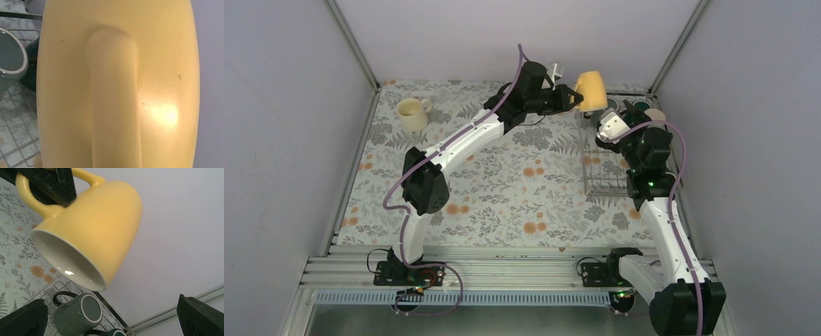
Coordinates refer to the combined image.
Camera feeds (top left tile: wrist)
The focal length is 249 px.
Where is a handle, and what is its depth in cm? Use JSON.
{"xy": [116, 135], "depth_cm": 6.7}
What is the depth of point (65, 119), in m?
0.095
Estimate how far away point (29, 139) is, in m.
0.446
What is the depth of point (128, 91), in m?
0.071
